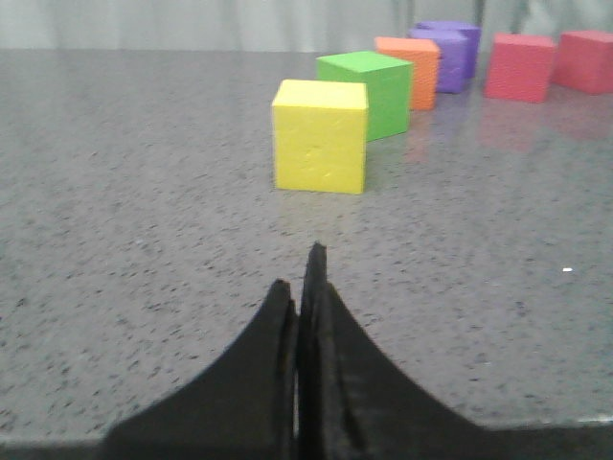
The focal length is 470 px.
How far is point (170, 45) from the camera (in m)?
0.707
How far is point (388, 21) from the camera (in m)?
0.710
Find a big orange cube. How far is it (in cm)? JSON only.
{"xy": [422, 52], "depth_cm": 45.1}
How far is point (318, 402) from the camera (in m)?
0.081
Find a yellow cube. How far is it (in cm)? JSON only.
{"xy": [320, 117], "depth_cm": 29.6}
